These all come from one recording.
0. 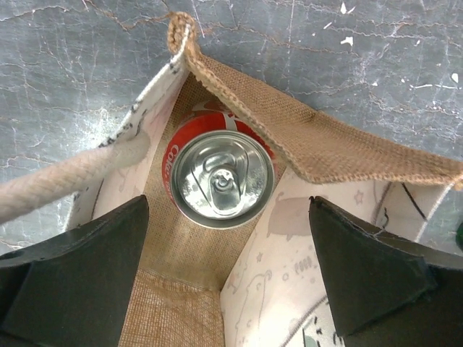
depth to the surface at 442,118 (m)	0.269
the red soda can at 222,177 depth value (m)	0.143
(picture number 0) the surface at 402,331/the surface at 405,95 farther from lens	surface at 405,95
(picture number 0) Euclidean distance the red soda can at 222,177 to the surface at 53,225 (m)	0.211
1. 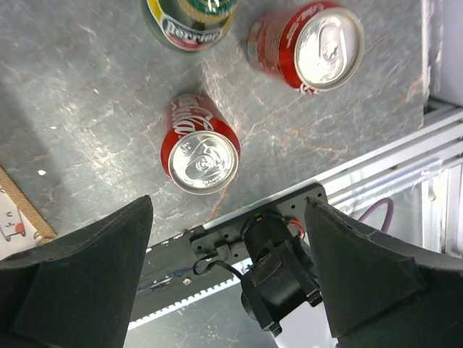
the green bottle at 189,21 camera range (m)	0.159
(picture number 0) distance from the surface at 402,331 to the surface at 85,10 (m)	0.266
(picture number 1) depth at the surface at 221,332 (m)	0.489
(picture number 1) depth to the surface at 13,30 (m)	0.248
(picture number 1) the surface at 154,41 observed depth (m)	0.275
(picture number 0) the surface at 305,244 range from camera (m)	0.195
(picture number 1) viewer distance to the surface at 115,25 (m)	0.262
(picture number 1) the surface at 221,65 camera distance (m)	0.298
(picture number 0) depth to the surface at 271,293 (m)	0.200
